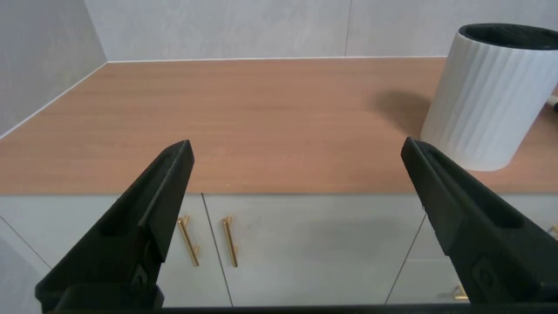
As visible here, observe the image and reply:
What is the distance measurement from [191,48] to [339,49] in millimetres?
479

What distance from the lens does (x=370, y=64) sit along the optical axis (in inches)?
33.92

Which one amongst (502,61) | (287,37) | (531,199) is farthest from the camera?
(287,37)

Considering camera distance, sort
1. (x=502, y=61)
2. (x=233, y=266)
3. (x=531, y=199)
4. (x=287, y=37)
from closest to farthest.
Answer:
1. (x=502, y=61)
2. (x=531, y=199)
3. (x=233, y=266)
4. (x=287, y=37)

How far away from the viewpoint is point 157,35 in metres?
0.881

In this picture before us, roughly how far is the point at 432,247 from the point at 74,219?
698 millimetres

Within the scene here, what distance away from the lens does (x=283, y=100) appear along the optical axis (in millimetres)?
679

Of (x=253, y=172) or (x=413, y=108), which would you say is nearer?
(x=253, y=172)

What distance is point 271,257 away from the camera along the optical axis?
59.6 cm

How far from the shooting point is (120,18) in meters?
0.850

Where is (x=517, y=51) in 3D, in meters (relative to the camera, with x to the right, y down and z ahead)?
(0.303, -0.137, 0.342)

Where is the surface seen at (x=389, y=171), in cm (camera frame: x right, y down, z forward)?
(19.1, 1.7, 47.1)

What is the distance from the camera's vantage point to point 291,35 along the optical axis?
876 millimetres

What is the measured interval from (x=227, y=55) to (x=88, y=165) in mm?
573

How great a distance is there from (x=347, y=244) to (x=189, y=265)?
345 mm

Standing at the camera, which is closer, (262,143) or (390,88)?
(262,143)

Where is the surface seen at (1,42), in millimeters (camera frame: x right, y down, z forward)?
(-597, -259, 603)

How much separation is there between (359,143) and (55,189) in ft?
1.766

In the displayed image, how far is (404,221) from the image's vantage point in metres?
0.510

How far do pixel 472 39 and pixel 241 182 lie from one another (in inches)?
15.50

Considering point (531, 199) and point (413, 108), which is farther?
point (413, 108)

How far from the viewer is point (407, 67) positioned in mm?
835

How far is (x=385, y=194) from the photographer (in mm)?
454
